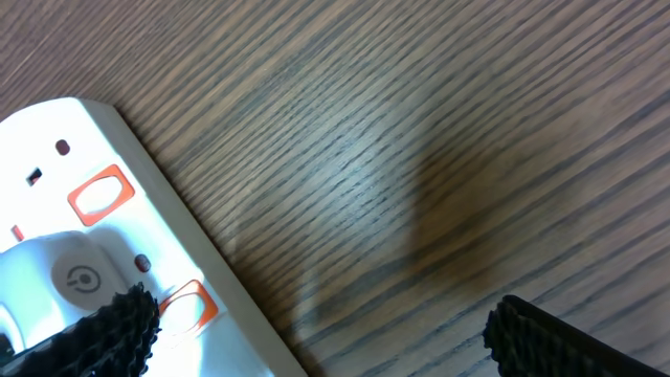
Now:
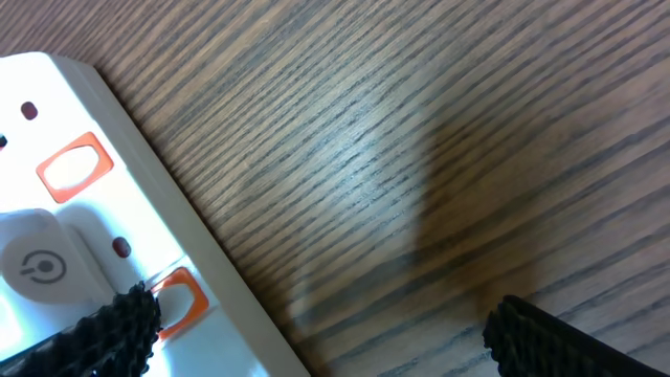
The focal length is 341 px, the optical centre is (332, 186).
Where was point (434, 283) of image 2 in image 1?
[411, 288]
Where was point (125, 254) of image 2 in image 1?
[145, 269]
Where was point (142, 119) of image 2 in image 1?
[156, 152]
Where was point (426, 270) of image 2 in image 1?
[404, 277]
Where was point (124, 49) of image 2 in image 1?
[140, 92]
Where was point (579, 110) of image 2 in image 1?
[521, 142]
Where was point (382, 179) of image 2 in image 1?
[364, 201]
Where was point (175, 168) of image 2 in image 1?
[185, 193]
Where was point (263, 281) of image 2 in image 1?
[264, 291]
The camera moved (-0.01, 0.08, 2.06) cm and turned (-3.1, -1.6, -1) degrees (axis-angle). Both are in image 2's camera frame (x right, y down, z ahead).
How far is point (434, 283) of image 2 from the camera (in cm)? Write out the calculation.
In image 1: (411, 288)
Lens distortion: small
With the camera's turn undone = (411, 288) rotated by (3.1, 1.6, 1) degrees = (418, 270)
Shift in x = 418 − 434 = -16 px
Pixels from centre = 418 − 332 = 86 px
Depth = (focal length × move right − pixels from centre × move ahead) / shift = (341 × (-0.01) − 86 × 2.06) / (-16) = (-3.41 − 177.16) / (-16) = -180.57 / (-16) = 11.3 cm
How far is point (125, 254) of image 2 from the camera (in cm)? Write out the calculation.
In image 1: (145, 269)
Lens distortion: small
With the camera's turn undone = (145, 269) rotated by (3.1, 1.6, 1) degrees = (158, 246)
Shift in x = 158 − 125 = 33 px
Pixels from centre = 158 − 332 = -174 px
Depth = (focal length × move right − pixels from centre × move ahead) / shift = (341 × (-0.01) − (-174) × 2.06) / 33 = (-3.41 − (-358.44)) / 33 = 355.03 / 33 = 10.8 cm
